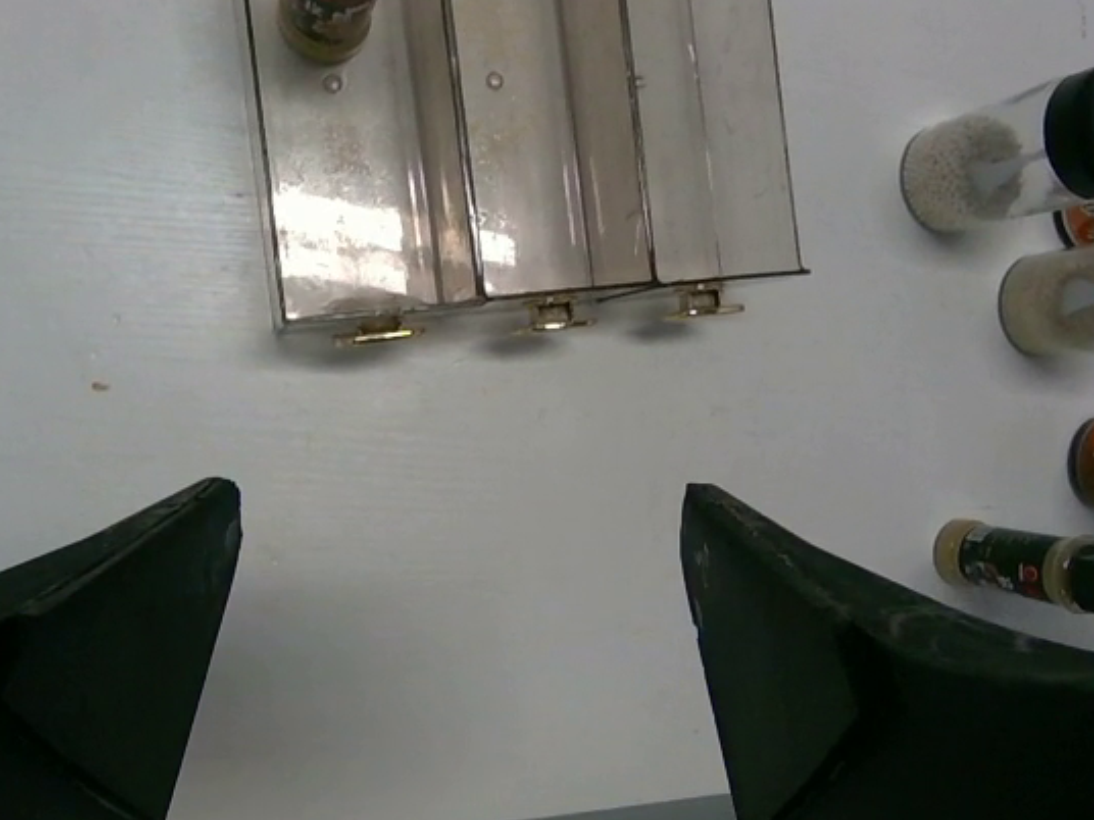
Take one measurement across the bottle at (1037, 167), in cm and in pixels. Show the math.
True size ~ 6.1 cm
Edges: (1018, 95), (1050, 211)
Size in the image = sqrt((1050 - 1018)**2 + (211 - 95)**2) = 120 px
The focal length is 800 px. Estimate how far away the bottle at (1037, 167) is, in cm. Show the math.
Depth = focal length * true size / size in the image = 800 * 6.1 / 120 = 40.7 cm
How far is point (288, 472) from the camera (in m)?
0.360
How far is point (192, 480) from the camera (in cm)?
34.7
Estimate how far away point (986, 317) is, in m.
0.488
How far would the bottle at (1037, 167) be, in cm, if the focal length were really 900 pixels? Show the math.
Depth = focal length * true size / size in the image = 900 * 6.1 / 120 = 45.8 cm
